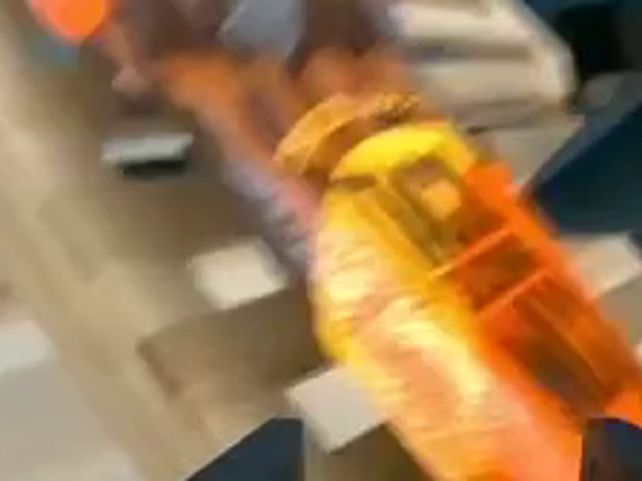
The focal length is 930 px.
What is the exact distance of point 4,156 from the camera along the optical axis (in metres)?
0.149

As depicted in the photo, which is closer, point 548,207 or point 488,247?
point 488,247

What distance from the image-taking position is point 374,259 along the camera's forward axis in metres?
0.141

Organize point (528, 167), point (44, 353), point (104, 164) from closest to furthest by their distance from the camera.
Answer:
point (104, 164)
point (528, 167)
point (44, 353)

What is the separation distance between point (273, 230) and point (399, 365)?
0.140 ft

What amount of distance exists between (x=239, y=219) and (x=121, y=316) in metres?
0.036

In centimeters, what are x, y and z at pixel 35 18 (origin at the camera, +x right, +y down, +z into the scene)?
(-5.2, -4.0, 17.3)

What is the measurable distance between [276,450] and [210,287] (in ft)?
0.205

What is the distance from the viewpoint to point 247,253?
16.3cm

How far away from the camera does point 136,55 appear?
166mm

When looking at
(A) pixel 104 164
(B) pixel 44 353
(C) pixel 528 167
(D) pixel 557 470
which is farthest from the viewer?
(B) pixel 44 353

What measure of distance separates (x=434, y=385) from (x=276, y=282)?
0.038 m

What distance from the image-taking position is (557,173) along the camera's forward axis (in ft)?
0.643

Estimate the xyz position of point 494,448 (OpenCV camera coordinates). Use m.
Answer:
(0.025, 0.030, 0.133)

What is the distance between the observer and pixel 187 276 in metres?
0.150

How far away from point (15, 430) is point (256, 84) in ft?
0.634

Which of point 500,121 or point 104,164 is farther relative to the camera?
point 500,121

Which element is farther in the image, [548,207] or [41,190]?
[548,207]

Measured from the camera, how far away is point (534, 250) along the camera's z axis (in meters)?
0.156

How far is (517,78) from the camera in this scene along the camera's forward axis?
30.6 cm

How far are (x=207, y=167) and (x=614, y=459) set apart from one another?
0.335 ft

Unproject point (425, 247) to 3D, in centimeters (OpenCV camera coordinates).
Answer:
(1.6, 0.1, 14.4)

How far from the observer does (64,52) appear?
0.171 m
